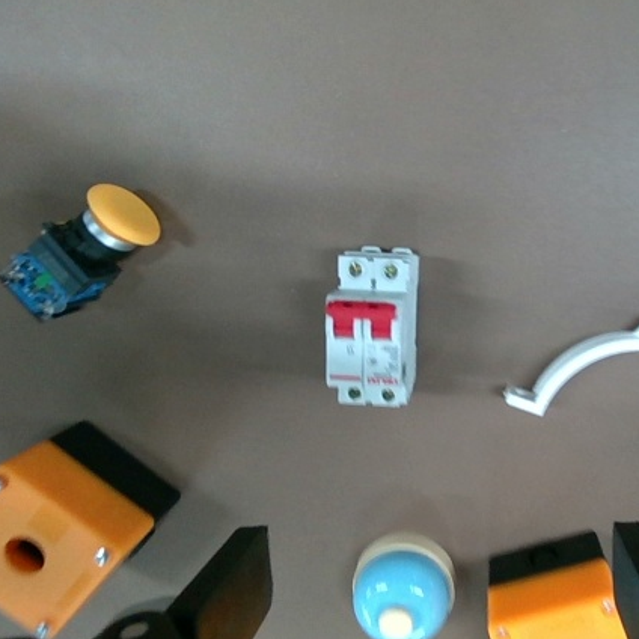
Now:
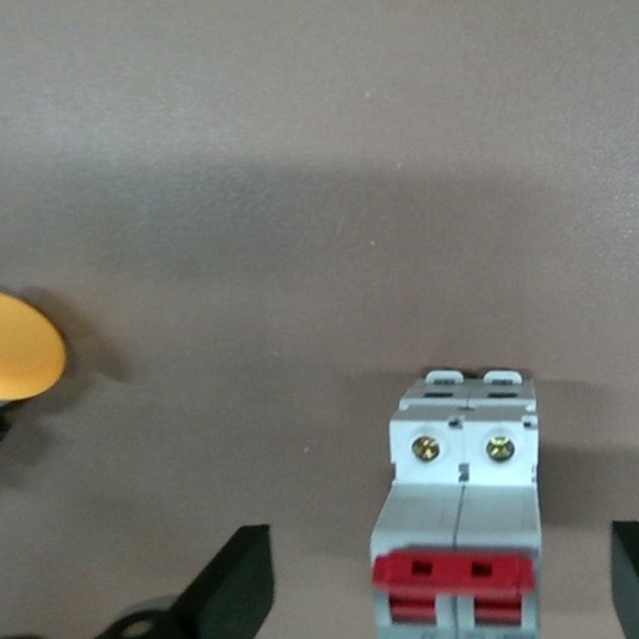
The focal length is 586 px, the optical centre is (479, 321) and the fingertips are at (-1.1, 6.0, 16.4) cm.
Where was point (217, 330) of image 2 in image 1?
[245, 219]
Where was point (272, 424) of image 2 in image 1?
[273, 274]
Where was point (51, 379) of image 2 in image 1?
[154, 238]
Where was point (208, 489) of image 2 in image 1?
[234, 311]
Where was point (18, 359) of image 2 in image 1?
[140, 224]
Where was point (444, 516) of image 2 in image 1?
[361, 295]
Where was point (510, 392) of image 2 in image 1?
[402, 254]
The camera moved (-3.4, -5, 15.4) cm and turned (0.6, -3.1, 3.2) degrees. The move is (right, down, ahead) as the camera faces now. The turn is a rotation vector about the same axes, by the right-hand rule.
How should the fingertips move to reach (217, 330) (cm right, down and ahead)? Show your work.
Same point in image 1: (245, 219)
Lens distortion: small
Corrected for the turn = (245, 219) rotated by (-0.6, 3.1, -3.2) degrees = (276, 239)
Shift in y = 239 − 330 = -91 px
Pixels from centre = 239 − 321 = -82 px
Depth = (focal length × move down − pixels from centre × move ahead) ÷ shift = (586 × (-5) − (-82) × 15.4) ÷ (-91) = (-2930 − (-1262.8)) ÷ (-91) = -1667.2 ÷ (-91) = 18.3 cm
Right of the camera = (x − centre x) × depth ÷ focal length = (217 − 479) × 18.3 ÷ 586 = -8.2 cm
Down from the camera = (y − centre y) × depth ÷ focal length = (330 − 321) × 18.3 ÷ 586 = 0.3 cm
From the fingertips = (right, down, depth) − fingertips = (-8.2, 0.3, 18.3) − (-1.1, 6.0, 16.4) = (-7.1, -5.7, 1.9) cm
Would the fingertips close on that exact spot? no
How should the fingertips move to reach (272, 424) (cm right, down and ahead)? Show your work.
Same point in image 1: (273, 274)
Lens distortion: small
Corrected for the turn = (273, 274) rotated by (-0.6, 3.1, -3.2) degrees = (306, 291)
Shift in y = 291 − 424 = -133 px
Pixels from centre = 291 − 321 = -30 px
Depth = (focal length × move down − pixels from centre × move ahead) ÷ shift = (586 × (-5) − (-30) × 15.4) ÷ (-133) = (-2930 − (-462)) ÷ (-133) = -2468 ÷ (-133) = 18.6 cm
Right of the camera = (x − centre x) × depth ÷ focal length = (272 − 479) × 18.6 ÷ 586 = -6.6 cm
Down from the camera = (y − centre y) × depth ÷ focal length = (424 − 321) × 18.6 ÷ 586 = 3.3 cm
From the fingertips = (right, down, depth) − fingertips = (-6.6, 3.3, 18.6) − (-1.1, 6.0, 16.4) = (-5.5, -2.7, 2.2) cm
Would the fingertips close on that exact spot? no
